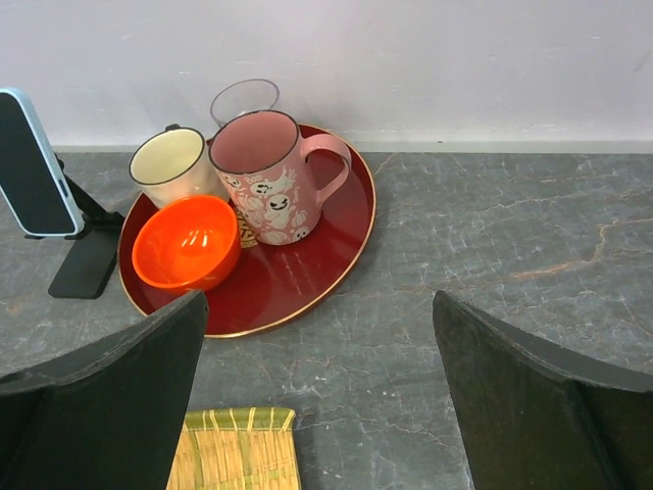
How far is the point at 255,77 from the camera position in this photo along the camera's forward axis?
1.616ft

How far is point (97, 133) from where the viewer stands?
64.0 centimetres

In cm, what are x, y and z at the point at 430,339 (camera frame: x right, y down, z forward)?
(9.4, 8.4, 35.6)

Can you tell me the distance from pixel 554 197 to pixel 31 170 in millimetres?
534

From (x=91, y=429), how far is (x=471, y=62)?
1.519ft

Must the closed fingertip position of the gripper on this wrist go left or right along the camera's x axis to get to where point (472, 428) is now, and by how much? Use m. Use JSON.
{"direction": "right", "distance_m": 0.043}

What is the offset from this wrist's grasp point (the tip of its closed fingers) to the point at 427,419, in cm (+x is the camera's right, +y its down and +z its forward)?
(8.4, 11.9, 17.1)

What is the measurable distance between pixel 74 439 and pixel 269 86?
1.497 ft

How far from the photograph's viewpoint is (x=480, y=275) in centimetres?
38.1

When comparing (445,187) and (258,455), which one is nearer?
(258,455)

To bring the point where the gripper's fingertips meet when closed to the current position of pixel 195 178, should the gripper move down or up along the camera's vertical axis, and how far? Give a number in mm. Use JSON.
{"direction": "up", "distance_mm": 92}

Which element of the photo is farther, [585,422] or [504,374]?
[504,374]

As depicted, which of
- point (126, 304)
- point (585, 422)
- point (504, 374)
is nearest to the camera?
point (585, 422)

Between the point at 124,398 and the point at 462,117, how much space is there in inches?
19.08

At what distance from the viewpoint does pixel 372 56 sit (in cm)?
44.0

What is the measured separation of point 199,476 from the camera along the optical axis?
0.31 metres

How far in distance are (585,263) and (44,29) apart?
2.206 ft

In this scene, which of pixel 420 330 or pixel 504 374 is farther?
pixel 420 330

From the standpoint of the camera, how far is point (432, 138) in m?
0.51

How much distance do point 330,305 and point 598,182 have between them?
0.31 m

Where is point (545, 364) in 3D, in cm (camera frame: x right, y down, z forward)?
(4.4, 2.4, 7.9)

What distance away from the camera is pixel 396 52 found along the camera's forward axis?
43.0cm

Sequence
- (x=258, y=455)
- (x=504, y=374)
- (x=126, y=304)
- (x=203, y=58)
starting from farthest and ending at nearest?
(x=203, y=58) → (x=126, y=304) → (x=258, y=455) → (x=504, y=374)

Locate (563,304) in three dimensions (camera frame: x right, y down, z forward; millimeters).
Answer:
(211, 52, 350)

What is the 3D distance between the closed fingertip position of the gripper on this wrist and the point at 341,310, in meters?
0.24

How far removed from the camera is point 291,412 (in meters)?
0.31

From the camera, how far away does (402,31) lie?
1.346ft
